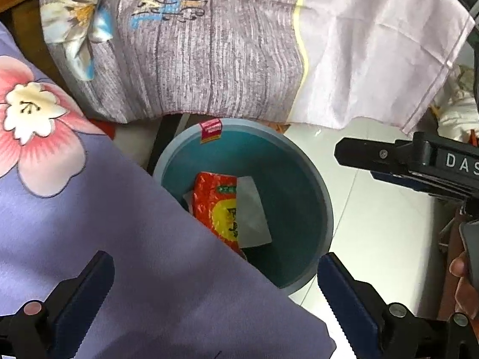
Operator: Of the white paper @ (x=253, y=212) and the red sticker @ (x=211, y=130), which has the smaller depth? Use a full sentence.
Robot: Comparing the white paper @ (x=253, y=212) with the red sticker @ (x=211, y=130), the nearer to the camera is the red sticker.
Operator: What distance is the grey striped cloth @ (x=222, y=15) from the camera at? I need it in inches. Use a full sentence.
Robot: The grey striped cloth @ (x=222, y=15) lies at roughly 13.2 in from the camera.
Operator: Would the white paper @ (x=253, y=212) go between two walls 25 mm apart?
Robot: No.
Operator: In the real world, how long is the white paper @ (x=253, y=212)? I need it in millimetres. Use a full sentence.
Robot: The longest visible dimension of the white paper @ (x=253, y=212) is 122 mm.
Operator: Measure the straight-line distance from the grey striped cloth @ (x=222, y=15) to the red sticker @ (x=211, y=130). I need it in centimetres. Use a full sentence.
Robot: The distance of the grey striped cloth @ (x=222, y=15) from the red sticker @ (x=211, y=130) is about 18.9 cm.
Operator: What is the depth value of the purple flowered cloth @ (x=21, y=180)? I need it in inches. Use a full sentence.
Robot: The purple flowered cloth @ (x=21, y=180) appears at a camera distance of 6.4 in.
